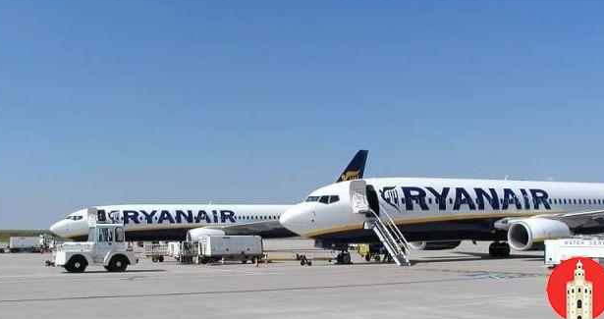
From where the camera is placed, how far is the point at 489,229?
35553 millimetres

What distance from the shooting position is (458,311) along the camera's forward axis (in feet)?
46.1

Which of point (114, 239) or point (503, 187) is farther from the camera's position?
point (503, 187)

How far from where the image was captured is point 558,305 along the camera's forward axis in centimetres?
741

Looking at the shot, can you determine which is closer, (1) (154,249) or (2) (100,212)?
(2) (100,212)

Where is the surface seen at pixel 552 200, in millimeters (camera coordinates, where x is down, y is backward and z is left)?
(2226, -38561, -13519)

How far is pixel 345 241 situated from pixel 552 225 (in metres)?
9.69

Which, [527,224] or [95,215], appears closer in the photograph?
[527,224]

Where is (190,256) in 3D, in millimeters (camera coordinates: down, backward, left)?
(4912, -36054, 5657)

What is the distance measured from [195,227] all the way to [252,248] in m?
20.9

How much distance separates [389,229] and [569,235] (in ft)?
28.9

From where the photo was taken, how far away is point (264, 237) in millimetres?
55092

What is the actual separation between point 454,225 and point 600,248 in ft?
40.8

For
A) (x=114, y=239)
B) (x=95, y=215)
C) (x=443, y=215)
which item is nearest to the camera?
(x=114, y=239)

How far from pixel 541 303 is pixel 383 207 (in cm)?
1693

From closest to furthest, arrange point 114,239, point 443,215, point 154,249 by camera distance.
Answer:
1. point 114,239
2. point 443,215
3. point 154,249

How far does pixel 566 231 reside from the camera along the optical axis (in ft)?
110

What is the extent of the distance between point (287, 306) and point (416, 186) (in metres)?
19.6

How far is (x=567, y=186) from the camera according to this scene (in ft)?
132

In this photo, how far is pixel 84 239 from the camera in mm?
51940

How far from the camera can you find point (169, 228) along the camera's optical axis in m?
53.6

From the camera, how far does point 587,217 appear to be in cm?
3441

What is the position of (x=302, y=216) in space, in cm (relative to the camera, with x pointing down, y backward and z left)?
(253, -3170, 0)
